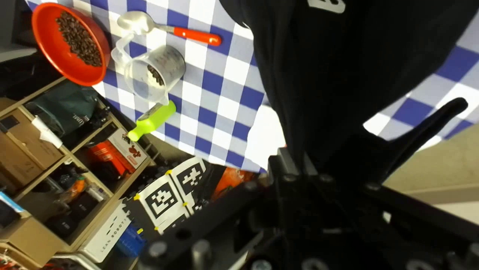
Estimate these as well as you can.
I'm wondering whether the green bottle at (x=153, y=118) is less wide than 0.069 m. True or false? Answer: True
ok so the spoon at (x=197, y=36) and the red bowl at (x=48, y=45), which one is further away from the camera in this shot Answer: The red bowl
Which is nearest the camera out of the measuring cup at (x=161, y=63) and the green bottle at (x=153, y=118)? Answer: The measuring cup
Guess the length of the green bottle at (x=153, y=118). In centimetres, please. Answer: About 11.9 cm
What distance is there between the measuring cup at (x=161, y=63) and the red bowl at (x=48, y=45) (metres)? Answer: About 0.286 m
